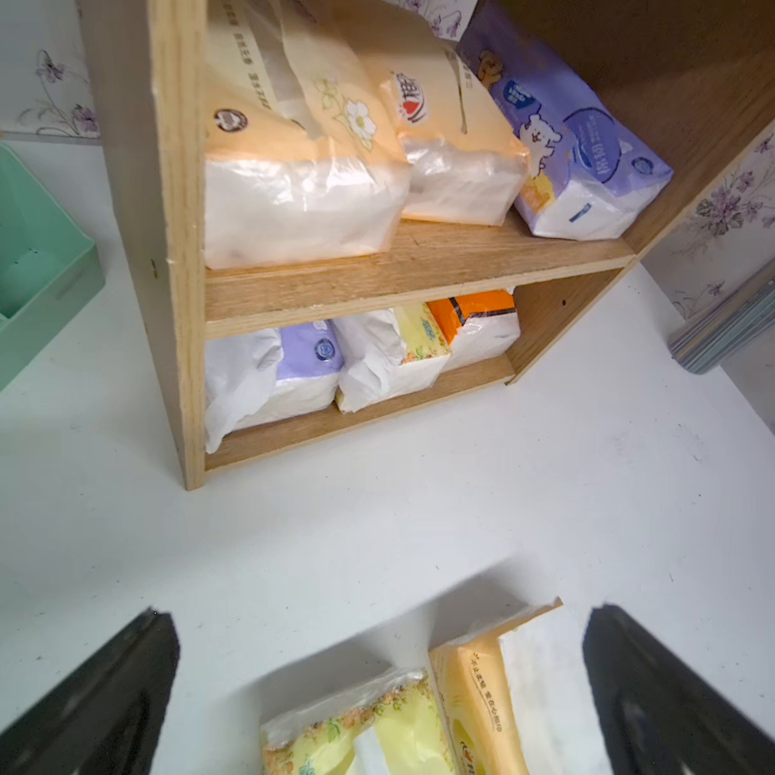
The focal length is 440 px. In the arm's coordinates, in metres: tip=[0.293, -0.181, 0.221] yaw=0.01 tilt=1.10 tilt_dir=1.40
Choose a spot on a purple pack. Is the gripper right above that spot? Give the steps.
Purple pack: pixel (600, 175)
Spot straight below the gripper: (263, 672)
Error right in the picture ~ 0.133 m
Error up in the picture ~ 0.225 m
Picture right, in the arm's axes = (cos(yaw), sin(yaw)) = (cos(0.01), sin(0.01)) = (1.000, 0.010)
Picture up, in the arm's axes = (-sin(yaw), cos(yaw)) = (-0.010, 1.000)
Move = error right * picture right + error up * picture up = 0.133 * (1.000, 0.010) + 0.225 * (-0.010, 1.000) = (0.131, 0.226) m
Goal = tip + move = (0.293, -0.181) + (0.131, 0.226) = (0.424, 0.045) m
Distance to move = sqrt(0.131**2 + 0.226**2) = 0.261 m
Lined up (within 0.02 m)? 0.261 >= 0.02, so no
